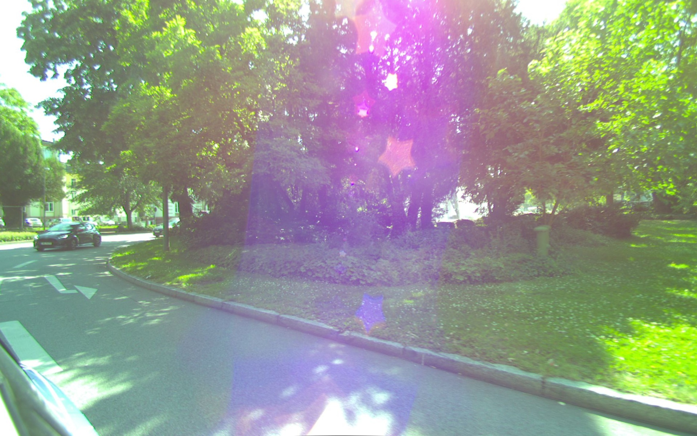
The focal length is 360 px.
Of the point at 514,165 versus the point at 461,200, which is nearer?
the point at 514,165

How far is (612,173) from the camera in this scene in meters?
8.74

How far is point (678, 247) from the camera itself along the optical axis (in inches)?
424

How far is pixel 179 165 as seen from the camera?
946 cm

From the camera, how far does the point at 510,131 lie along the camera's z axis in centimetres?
872

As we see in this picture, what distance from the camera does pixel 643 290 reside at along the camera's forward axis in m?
5.41

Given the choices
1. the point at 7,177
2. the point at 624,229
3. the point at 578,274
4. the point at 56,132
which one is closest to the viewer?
the point at 578,274

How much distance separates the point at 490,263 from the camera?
6.77 m

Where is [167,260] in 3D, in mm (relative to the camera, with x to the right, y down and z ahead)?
(-5731, 1380, 11845)

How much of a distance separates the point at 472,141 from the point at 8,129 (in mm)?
53307

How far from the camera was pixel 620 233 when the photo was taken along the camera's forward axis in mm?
14115

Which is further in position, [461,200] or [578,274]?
[461,200]

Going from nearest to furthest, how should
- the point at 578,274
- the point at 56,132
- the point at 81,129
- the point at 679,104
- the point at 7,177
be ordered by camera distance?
1. the point at 578,274
2. the point at 679,104
3. the point at 81,129
4. the point at 56,132
5. the point at 7,177

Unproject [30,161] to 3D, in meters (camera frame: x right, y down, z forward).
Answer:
(-35.44, -6.06, 41.07)

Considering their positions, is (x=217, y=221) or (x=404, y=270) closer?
(x=404, y=270)

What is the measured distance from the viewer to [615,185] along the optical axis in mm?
9624

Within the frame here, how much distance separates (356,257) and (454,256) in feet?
6.96

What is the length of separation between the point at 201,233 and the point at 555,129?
11348 mm

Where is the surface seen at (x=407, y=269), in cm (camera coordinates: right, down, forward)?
(126, 101, 711)

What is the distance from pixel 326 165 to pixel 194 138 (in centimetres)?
380

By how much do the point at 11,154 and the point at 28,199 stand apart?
5544 mm

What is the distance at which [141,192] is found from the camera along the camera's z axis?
1633 inches

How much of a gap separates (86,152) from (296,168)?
2198 cm
